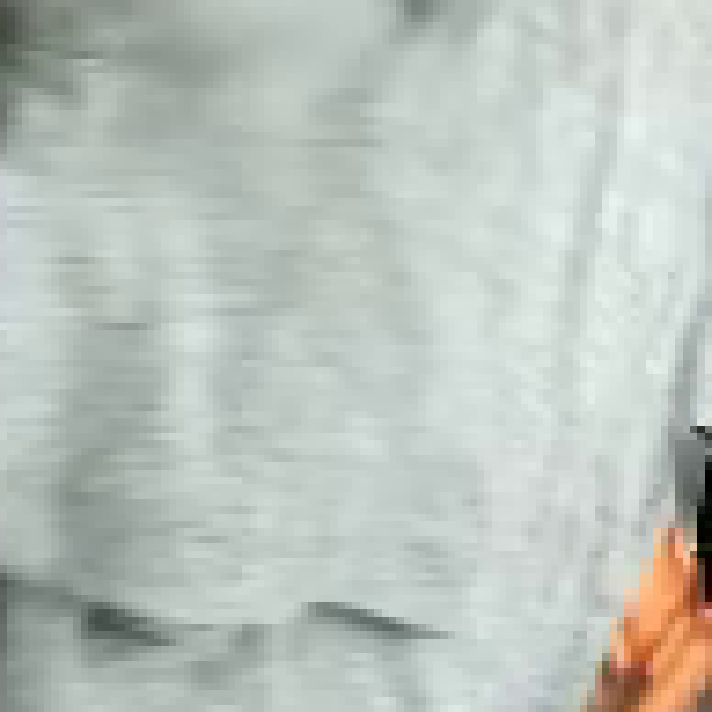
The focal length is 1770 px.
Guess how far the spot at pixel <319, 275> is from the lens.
around 36.2 centimetres
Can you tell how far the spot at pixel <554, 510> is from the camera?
around 42.2 centimetres
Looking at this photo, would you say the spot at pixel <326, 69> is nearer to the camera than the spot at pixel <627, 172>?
yes
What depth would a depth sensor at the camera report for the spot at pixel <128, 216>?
around 33.0 centimetres
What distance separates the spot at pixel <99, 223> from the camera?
around 32.6 centimetres
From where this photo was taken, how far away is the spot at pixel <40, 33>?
around 31.0 centimetres
